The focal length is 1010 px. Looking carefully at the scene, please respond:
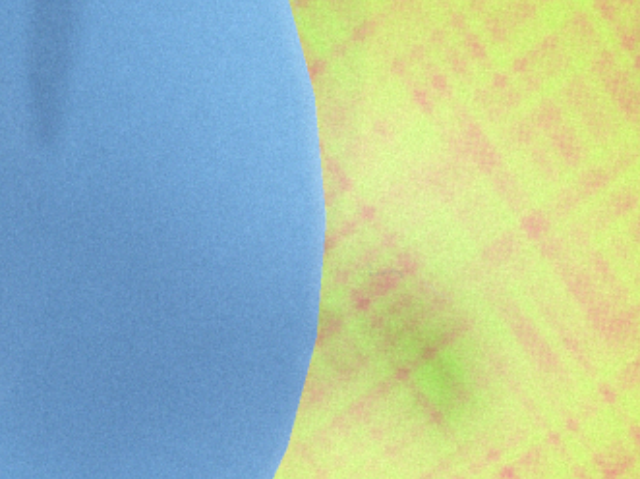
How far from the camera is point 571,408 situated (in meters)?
0.20

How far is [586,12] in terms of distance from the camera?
189 mm

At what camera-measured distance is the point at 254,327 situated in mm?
170

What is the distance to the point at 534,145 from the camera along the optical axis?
0.19 metres

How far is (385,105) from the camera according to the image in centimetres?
18.8

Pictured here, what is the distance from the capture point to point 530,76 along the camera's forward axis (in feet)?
0.62

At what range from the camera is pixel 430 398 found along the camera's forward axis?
0.640ft
